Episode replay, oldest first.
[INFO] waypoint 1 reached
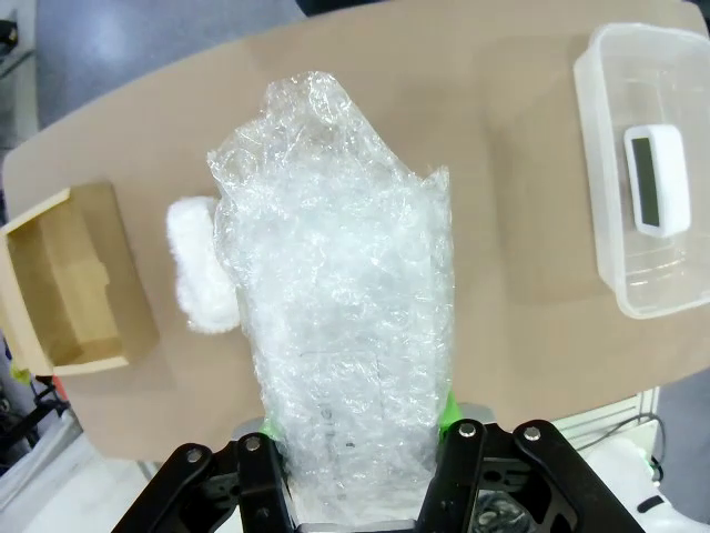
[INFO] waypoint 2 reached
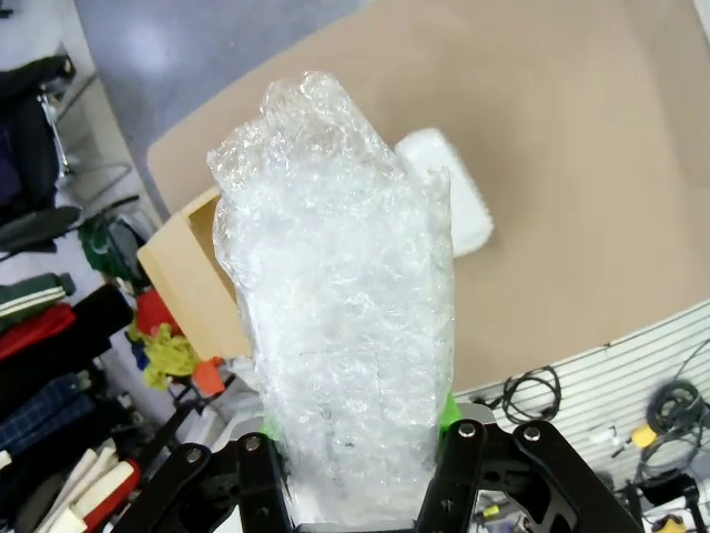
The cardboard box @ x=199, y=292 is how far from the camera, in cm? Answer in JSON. {"result_cm": 59.2}
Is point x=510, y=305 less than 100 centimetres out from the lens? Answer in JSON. {"result": true}
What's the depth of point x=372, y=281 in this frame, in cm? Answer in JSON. {"result_cm": 10.2}
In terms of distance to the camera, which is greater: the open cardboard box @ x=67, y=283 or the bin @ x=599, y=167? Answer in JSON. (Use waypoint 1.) {"result": "open cardboard box"}
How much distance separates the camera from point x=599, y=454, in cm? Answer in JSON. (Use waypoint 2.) {"result_cm": 79.4}
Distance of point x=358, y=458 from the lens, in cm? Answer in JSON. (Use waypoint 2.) {"result_cm": 11.3}
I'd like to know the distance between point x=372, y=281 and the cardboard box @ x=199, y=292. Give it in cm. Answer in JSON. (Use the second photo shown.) {"result_cm": 55.2}
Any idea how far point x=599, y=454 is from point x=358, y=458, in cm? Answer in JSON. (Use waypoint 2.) {"result_cm": 97.5}
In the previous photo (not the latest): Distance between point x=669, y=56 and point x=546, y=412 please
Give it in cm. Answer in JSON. {"result_cm": 51.9}
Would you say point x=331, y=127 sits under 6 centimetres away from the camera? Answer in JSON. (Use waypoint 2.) {"result": false}
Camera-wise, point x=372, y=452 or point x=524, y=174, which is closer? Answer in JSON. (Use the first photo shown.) {"result": "point x=372, y=452"}
